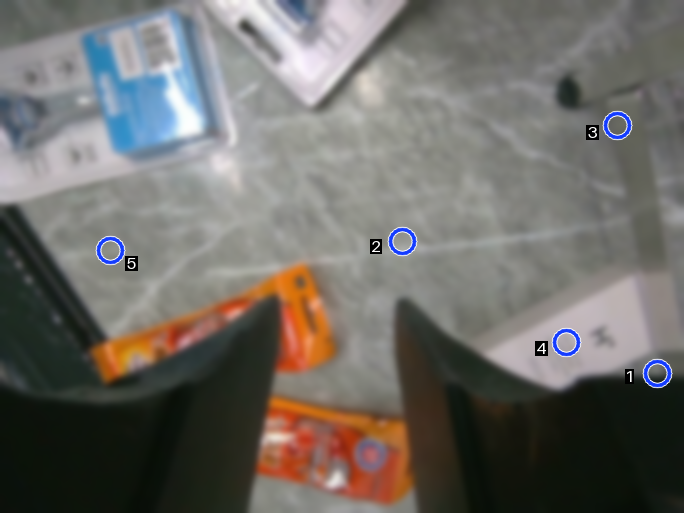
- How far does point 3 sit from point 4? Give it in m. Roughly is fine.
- ~0.14 m
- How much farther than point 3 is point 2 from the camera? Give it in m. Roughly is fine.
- ~0.07 m
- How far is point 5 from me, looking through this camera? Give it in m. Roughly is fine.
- ~0.33 m
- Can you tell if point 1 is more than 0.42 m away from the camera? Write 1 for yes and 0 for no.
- 0
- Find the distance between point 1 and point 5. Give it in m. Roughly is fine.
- ~0.44 m
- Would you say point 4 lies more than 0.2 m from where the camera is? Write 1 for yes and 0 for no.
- 1
